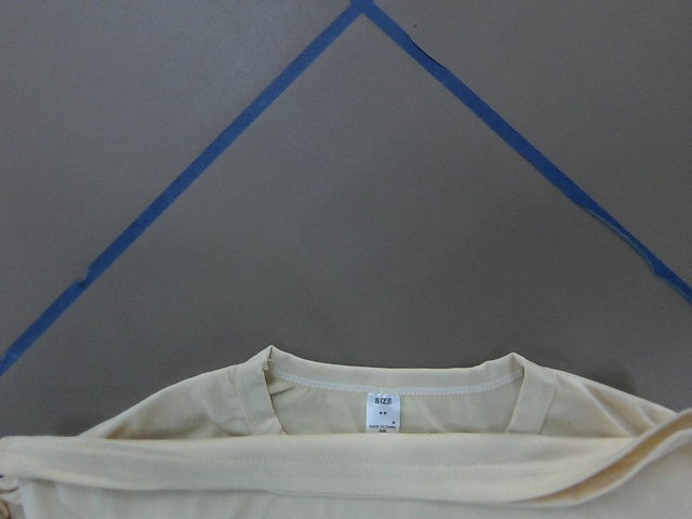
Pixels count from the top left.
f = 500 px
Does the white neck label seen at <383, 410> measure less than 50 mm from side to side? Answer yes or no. yes
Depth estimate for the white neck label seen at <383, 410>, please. That's 30.5 cm.
